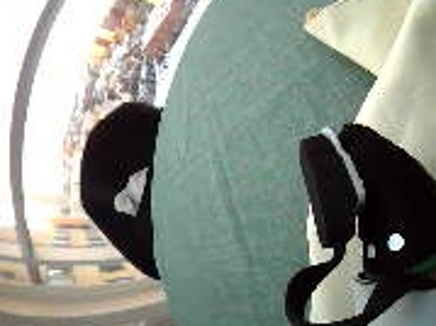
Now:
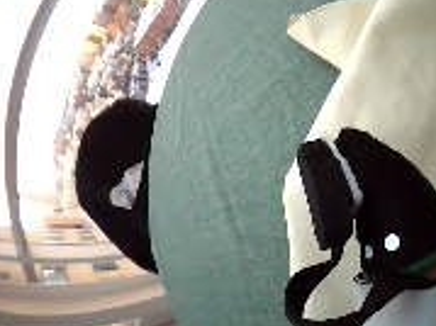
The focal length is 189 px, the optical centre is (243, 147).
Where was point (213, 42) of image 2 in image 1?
[221, 42]
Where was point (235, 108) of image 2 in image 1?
[245, 112]
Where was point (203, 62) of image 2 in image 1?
[211, 62]
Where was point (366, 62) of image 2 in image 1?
[408, 62]
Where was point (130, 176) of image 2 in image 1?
[134, 181]
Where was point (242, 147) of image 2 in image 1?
[253, 155]
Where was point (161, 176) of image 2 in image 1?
[166, 181]
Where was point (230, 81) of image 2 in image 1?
[240, 83]
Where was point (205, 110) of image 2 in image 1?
[213, 114]
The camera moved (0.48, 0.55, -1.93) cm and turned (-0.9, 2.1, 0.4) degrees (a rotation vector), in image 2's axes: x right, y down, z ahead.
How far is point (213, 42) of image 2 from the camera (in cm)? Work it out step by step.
Same point in image 1: (221, 42)
Lens distortion: too large to triangulate
Estimated depth ~ 26.8 cm
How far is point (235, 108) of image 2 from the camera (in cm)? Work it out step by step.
Same point in image 1: (245, 112)
Lens distortion: small
Corrected for the turn = (245, 112) rotated by (0.9, -2.1, -0.4) degrees = (238, 109)
Parallax in x = 238 - 235 = 3 px, too small to triangulate
Estimated depth ~ 21.8 cm
